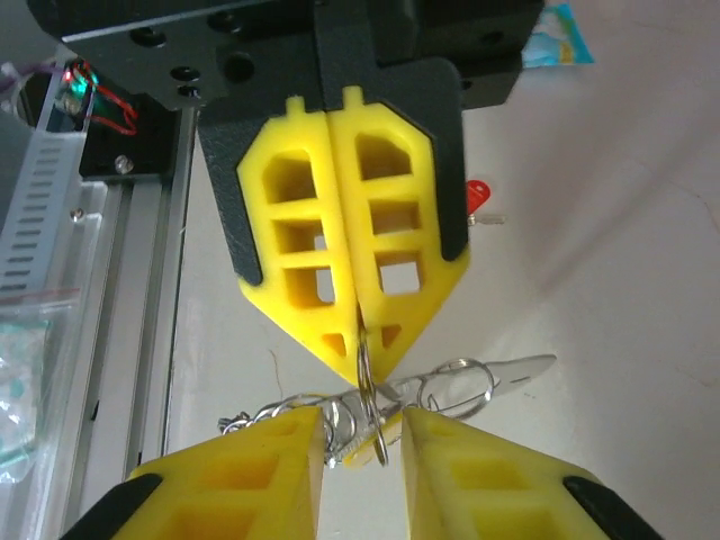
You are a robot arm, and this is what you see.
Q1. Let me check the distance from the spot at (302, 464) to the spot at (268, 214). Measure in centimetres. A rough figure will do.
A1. 5

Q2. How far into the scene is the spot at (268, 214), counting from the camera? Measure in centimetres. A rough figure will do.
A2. 9

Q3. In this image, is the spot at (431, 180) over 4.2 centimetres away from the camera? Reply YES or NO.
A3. YES

